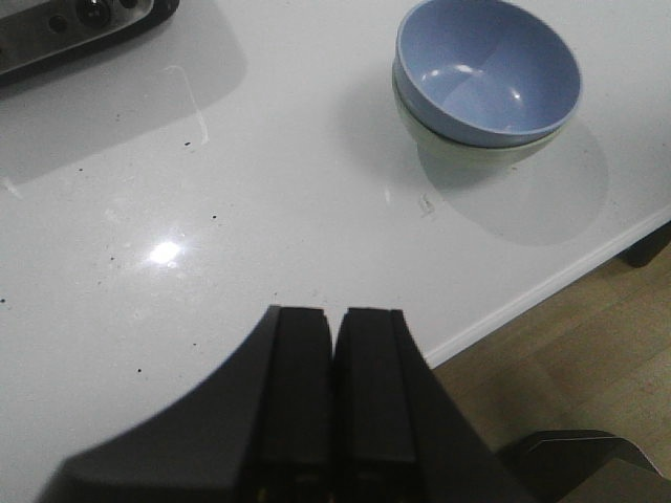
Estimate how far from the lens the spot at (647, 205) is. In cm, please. It's 38.1 cm away.
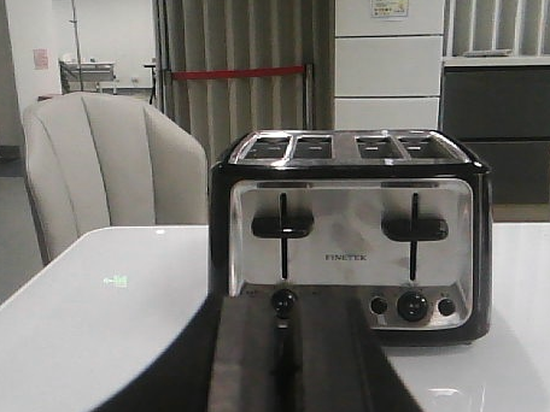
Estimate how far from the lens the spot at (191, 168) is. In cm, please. It's 164.3 cm away.
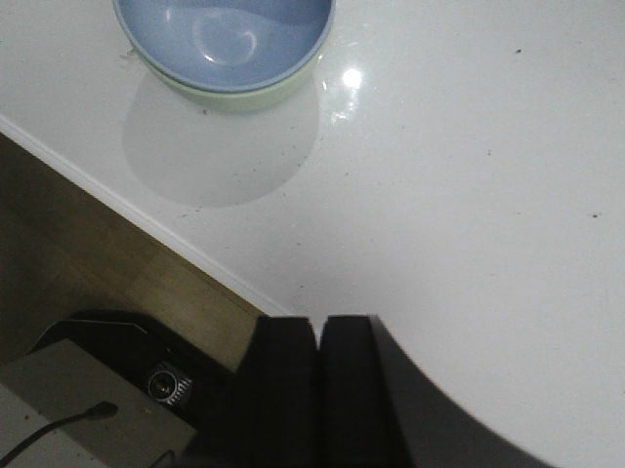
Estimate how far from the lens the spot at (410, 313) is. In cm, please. It's 31.8 cm away.
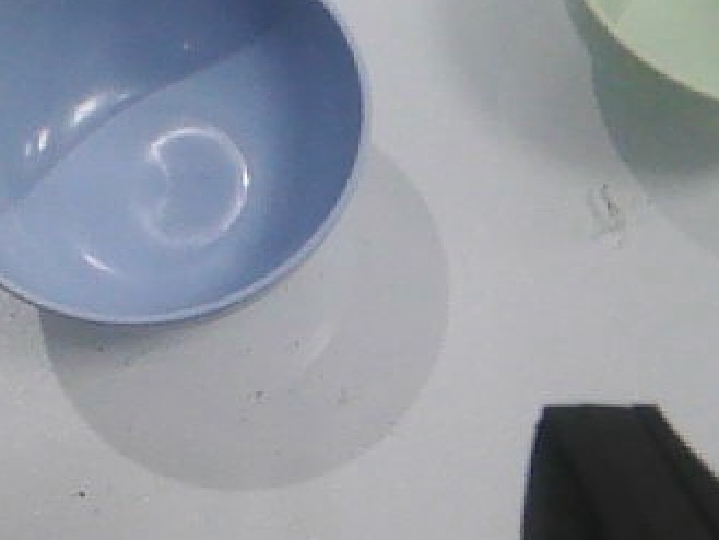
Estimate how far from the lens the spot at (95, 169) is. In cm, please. It's 35.8 cm away.
